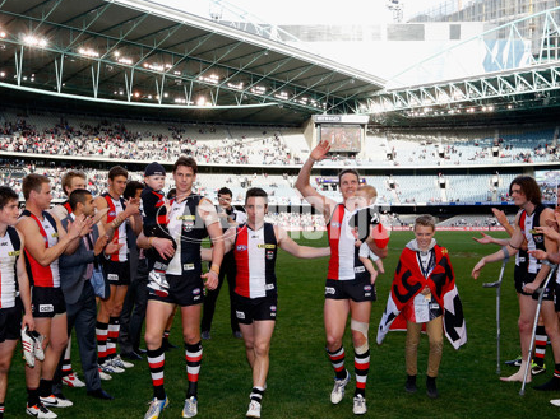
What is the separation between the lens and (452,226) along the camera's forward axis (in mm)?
56181

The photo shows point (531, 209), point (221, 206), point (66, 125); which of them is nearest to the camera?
point (531, 209)

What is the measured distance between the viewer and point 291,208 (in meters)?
54.2

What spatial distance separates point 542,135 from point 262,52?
122ft

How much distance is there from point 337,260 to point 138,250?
12.4 feet

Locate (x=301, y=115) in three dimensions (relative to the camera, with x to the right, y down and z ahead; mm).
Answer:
(2595, -11320, 60612)

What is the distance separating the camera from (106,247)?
7270 mm

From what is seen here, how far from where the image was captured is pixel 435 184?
61581mm

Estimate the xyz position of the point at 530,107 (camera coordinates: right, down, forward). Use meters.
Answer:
(26.40, -10.77, 53.60)

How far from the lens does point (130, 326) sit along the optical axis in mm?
8250

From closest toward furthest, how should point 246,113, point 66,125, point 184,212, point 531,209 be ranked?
point 184,212
point 531,209
point 66,125
point 246,113

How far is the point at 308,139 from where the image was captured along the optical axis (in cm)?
6188

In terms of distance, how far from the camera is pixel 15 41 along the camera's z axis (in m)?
33.1

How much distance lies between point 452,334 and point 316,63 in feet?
137

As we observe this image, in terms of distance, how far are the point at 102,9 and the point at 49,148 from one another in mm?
17592

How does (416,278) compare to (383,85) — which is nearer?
(416,278)

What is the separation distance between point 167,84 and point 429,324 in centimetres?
4391

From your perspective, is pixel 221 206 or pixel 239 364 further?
pixel 221 206

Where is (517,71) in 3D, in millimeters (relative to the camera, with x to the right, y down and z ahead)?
(21595, -12536, 46239)

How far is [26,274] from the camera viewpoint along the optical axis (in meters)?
5.43

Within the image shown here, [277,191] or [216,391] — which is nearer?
[216,391]

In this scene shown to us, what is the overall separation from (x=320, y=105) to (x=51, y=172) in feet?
98.5

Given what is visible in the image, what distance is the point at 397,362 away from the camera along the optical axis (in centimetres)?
804
